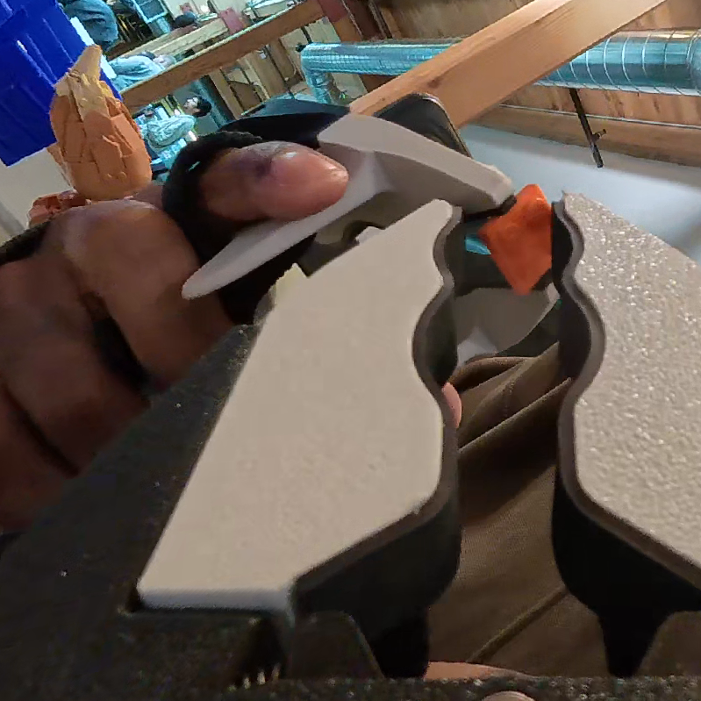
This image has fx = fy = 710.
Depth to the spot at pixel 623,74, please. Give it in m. 2.564
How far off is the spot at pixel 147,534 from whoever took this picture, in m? 0.077
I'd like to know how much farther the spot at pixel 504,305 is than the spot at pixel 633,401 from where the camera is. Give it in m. 0.078
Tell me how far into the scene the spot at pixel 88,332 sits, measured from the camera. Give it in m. 0.186
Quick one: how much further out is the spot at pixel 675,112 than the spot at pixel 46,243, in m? 3.248
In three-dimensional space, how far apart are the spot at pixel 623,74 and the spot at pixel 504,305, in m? 2.866
